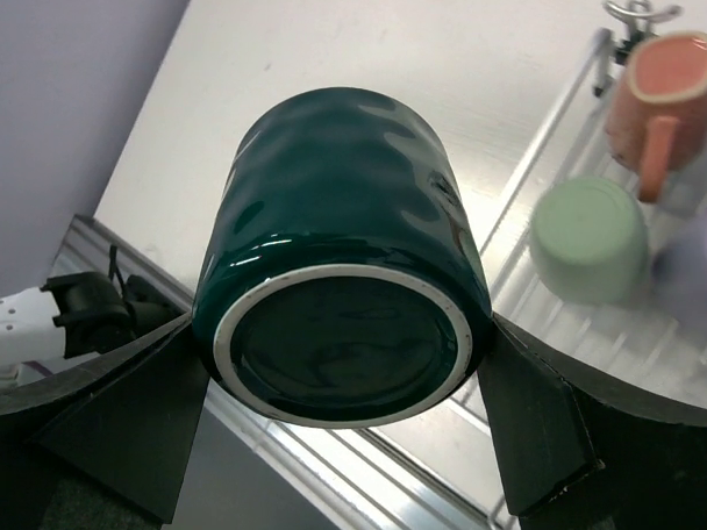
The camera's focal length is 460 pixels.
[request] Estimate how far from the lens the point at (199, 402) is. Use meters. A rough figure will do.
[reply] The depth is 0.13m.
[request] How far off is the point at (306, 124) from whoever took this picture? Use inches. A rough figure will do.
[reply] The point at (306, 124) sits about 5in away.
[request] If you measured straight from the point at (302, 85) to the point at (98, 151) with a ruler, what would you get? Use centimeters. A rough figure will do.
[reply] My estimate is 39cm.
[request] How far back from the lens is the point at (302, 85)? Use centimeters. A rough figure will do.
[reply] That's 57cm.
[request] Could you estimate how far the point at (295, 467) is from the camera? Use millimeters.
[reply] Roughly 482mm.
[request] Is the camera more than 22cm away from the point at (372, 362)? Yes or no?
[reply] No.
